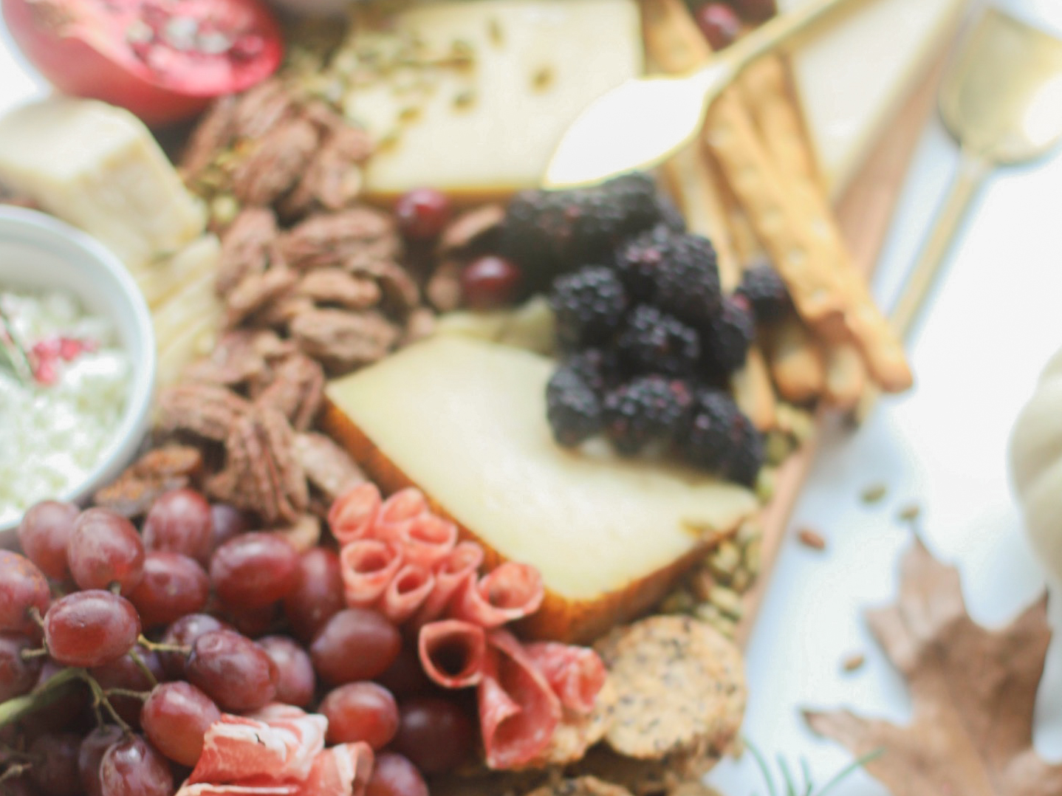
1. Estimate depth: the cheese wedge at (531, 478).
21 inches.
